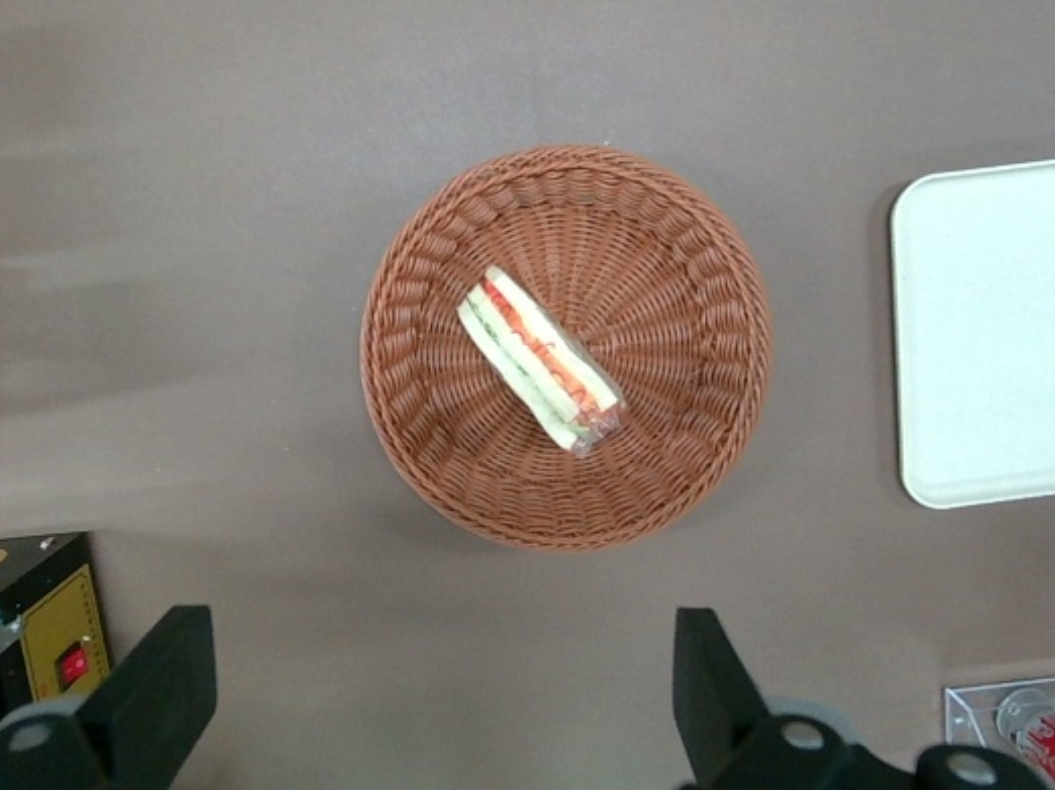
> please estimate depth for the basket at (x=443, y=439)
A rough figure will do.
60cm
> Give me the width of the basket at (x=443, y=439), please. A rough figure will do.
29cm
